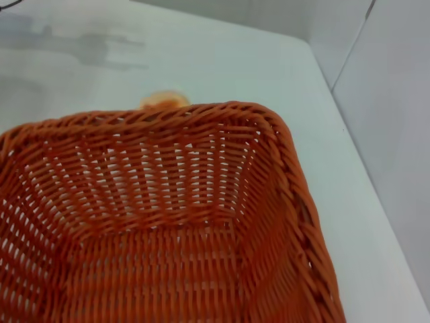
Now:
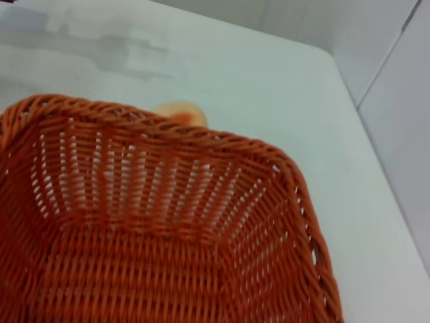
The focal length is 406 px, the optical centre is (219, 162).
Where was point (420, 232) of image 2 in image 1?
[384, 194]
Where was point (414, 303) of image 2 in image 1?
[378, 252]
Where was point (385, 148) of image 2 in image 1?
[356, 123]
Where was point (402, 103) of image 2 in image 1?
[368, 82]
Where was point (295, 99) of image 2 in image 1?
[275, 84]
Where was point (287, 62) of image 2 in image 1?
[268, 51]
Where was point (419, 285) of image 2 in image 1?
[383, 238]
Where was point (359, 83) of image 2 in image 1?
[334, 66]
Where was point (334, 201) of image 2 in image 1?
[309, 171]
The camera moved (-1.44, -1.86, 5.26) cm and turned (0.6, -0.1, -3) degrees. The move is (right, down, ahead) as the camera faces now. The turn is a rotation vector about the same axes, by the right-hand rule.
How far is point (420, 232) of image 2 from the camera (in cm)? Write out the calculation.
Match in image 1: (384, 194)
Lens distortion: small
Without the rotation = (384, 194) rotated by (-0.6, 0.1, 3) degrees = (383, 207)
Shift in x = 383 - 420 = -37 px
Pixels from centre = 383 - 219 = 164 px
Depth = (focal length * move right - pixels from centre * move ahead) / shift = (406 * (-1.44) - 164 * 5.26) / (-37) = (-584.64 - 862.64) / (-37) = -1447.28 / (-37) = 39.1 cm
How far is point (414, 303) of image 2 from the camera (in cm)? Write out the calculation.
Match in image 1: (378, 252)
Lens distortion: small
Without the rotation = (378, 252) rotated by (-0.6, 0.1, 3) degrees = (374, 265)
Shift in x = 374 - 414 = -40 px
Pixels from centre = 374 - 219 = 155 px
Depth = (focal length * move right - pixels from centre * move ahead) / shift = (406 * (-1.44) - 155 * 5.26) / (-40) = (-584.64 - 815.3) / (-40) = -1399.94 / (-40) = 35.0 cm
